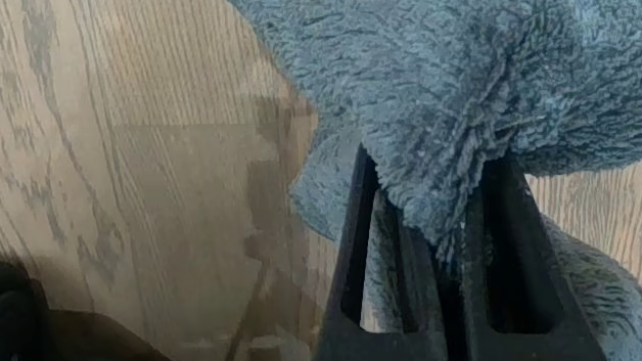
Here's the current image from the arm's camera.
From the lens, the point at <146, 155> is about 51.2cm away.
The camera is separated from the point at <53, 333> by 58.7cm.
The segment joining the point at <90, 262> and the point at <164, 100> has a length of 15.7cm.
